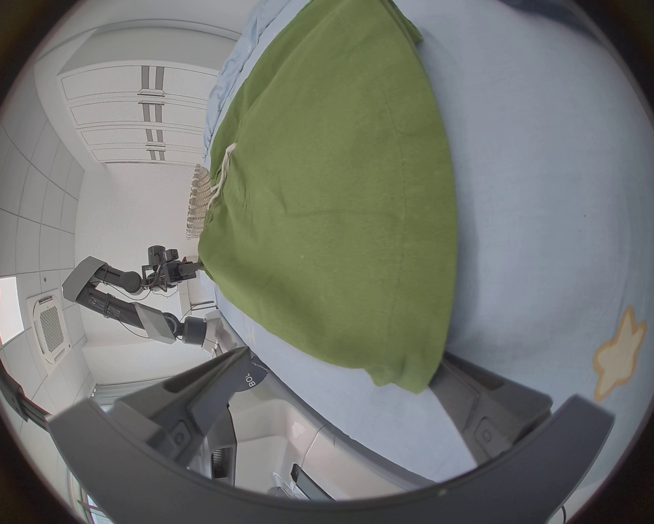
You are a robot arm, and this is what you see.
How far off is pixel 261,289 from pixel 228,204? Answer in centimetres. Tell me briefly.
approx 18.7 cm

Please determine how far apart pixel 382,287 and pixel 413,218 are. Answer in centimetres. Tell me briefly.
Roughly 3.5 cm in a straight line.

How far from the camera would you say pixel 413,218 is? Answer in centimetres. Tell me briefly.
Somewhere near 6.5 cm.

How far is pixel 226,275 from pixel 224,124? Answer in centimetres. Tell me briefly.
roughly 30.4 cm

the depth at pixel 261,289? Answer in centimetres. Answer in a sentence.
It's 14.7 cm away.

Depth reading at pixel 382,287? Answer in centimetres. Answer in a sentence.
The camera is 8.2 cm from pixel 382,287.

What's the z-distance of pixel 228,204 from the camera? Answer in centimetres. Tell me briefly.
About 25.4 cm.

